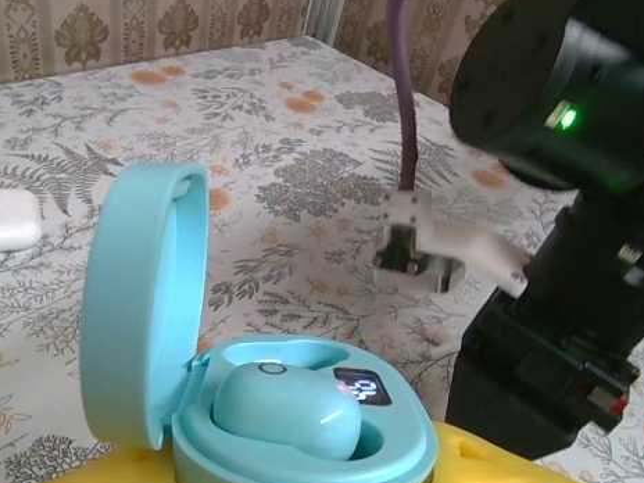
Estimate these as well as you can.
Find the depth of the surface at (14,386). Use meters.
I'd say 0.289 meters.
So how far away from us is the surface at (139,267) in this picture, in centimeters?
The depth is 7.0 centimeters.
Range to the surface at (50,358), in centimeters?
Estimated at 30.9 centimeters.
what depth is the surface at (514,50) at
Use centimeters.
Roughly 18.6 centimeters from the viewpoint.
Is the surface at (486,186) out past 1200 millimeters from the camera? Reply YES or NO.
NO
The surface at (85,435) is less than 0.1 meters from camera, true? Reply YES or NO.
NO
